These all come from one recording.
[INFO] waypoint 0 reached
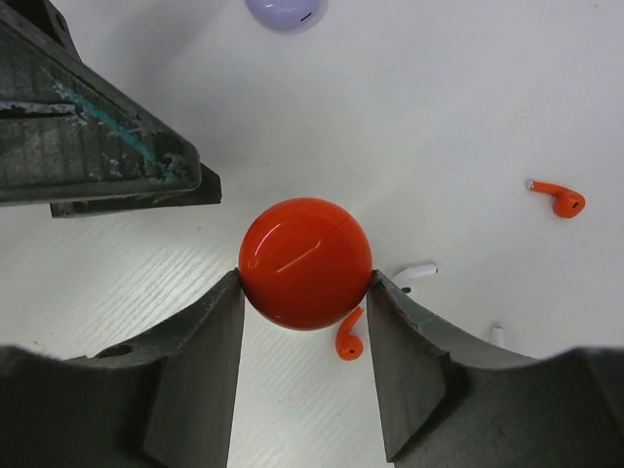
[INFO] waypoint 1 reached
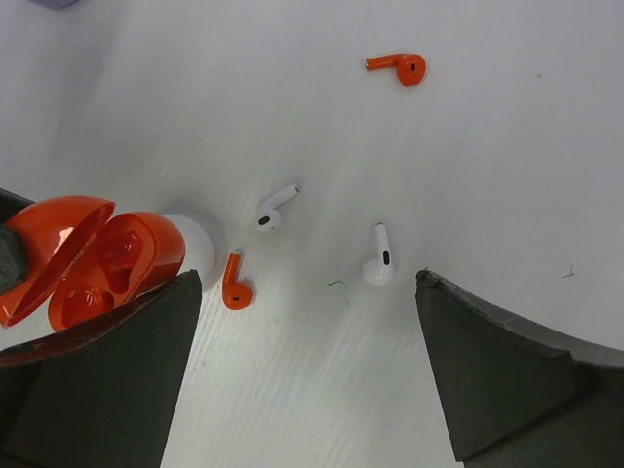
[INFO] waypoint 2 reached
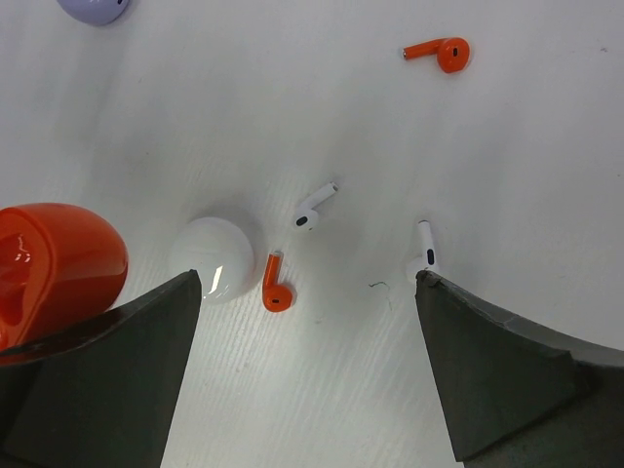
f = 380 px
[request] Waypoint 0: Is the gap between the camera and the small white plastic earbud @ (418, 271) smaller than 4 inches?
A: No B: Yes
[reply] A
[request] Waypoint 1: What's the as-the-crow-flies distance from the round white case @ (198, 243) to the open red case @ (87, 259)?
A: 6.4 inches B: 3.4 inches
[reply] B
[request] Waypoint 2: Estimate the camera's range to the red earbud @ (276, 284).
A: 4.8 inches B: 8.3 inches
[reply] B
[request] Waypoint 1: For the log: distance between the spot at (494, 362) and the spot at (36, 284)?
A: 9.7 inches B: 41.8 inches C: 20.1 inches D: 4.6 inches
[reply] D
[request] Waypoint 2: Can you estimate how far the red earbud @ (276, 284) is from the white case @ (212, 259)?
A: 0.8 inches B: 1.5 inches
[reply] B
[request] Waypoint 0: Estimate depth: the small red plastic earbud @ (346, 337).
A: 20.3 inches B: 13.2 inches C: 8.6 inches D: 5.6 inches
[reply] C
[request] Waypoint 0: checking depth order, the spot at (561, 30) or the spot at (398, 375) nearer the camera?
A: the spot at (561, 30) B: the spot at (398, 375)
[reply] B
